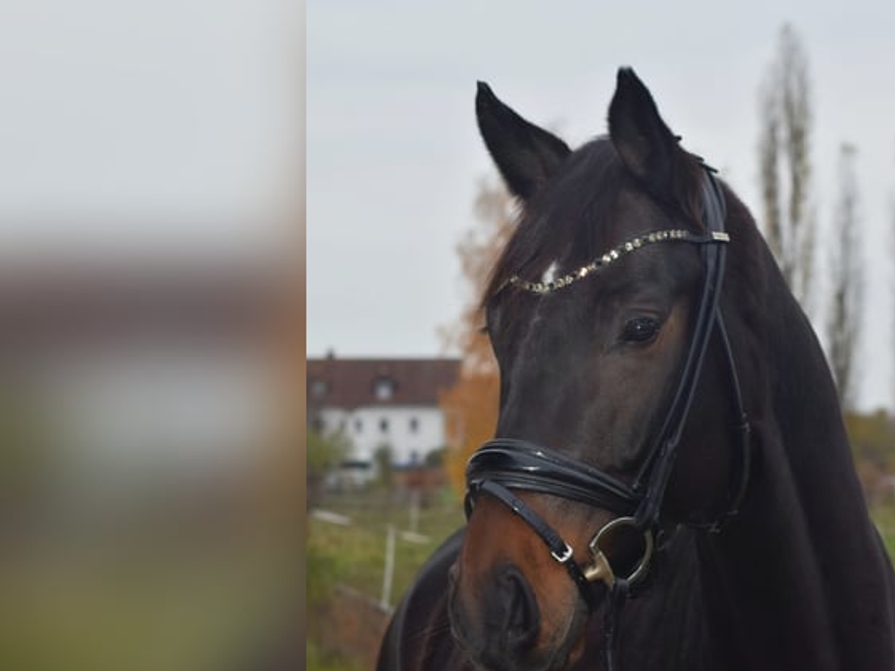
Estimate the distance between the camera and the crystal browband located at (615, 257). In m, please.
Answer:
1.89 metres
